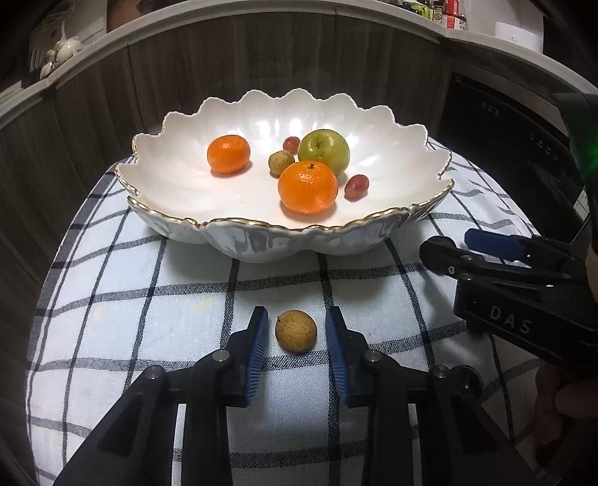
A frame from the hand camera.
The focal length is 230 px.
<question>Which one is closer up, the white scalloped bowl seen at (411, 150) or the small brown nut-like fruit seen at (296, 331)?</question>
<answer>The small brown nut-like fruit</answer>
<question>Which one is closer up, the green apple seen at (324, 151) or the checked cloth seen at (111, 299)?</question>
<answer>The checked cloth</answer>
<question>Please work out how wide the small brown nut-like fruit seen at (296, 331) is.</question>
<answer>About 2.2 cm</answer>
